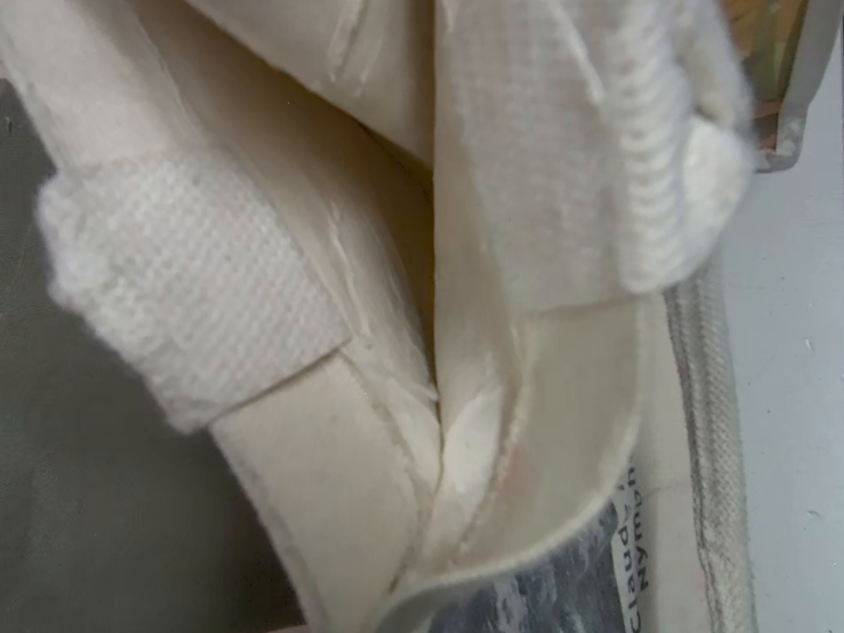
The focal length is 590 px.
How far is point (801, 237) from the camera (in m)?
0.33
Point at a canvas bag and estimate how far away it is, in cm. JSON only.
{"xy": [225, 201], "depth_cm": 7.1}
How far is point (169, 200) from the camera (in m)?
0.07
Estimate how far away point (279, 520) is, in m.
0.07
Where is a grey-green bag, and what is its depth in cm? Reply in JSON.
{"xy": [3, 544], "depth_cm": 20.6}
